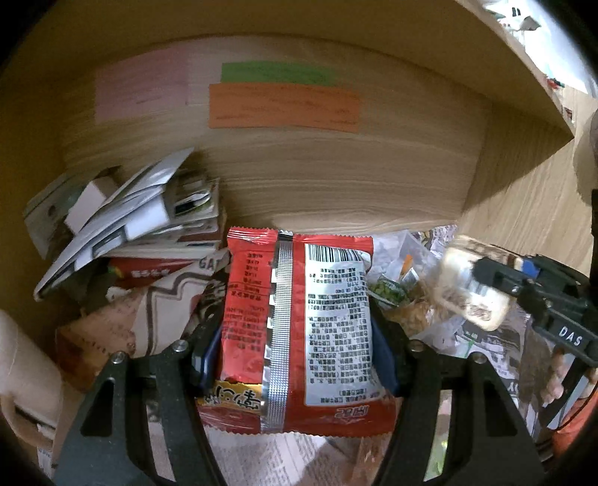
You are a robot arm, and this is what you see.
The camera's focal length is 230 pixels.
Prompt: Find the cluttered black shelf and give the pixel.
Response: Not visible

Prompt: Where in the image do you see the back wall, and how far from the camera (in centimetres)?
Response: (336, 180), 34 centimeters

